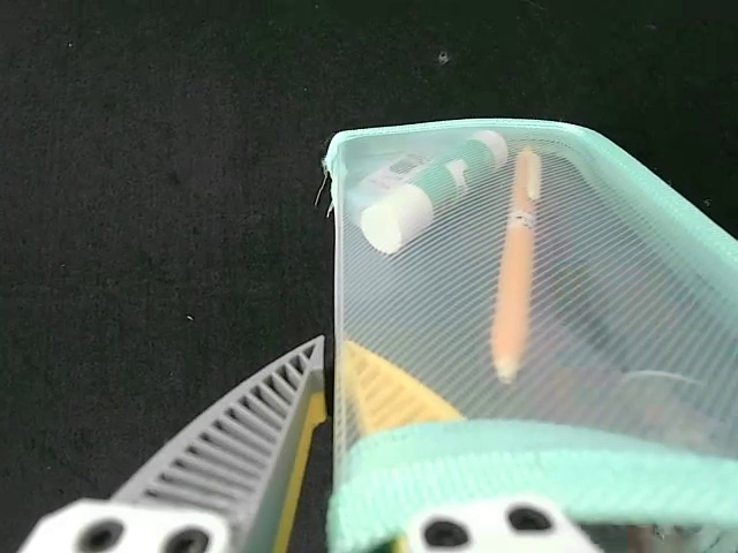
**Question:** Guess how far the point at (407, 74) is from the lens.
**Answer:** about 24.5 centimetres

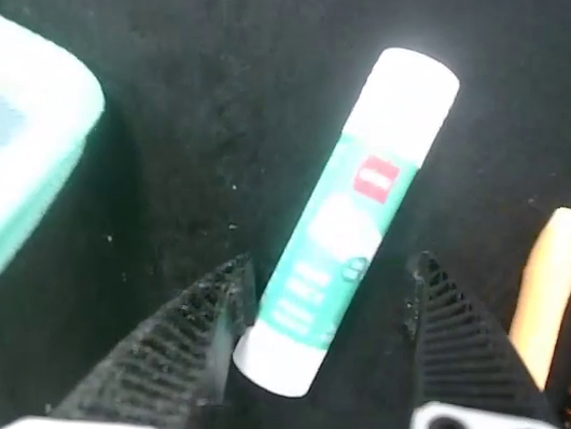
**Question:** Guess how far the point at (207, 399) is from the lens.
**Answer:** about 9.4 centimetres

